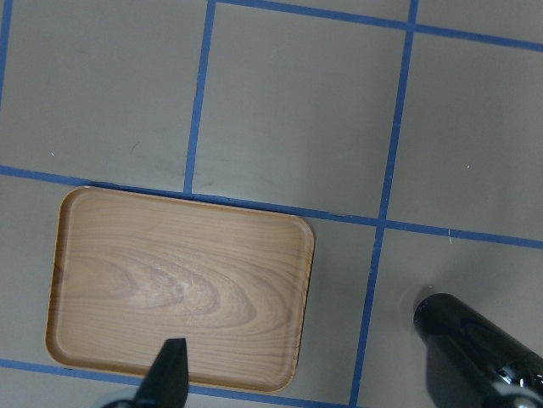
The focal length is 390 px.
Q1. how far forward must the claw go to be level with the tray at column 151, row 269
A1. Roughly 32.0 cm.

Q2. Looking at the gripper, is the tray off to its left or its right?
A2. Left.

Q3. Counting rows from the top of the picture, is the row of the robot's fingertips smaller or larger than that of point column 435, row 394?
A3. Smaller.

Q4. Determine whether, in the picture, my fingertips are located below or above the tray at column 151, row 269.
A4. Below.

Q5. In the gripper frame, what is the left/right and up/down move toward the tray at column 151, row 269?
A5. Left: 16.4 cm / down: 5.6 cm.

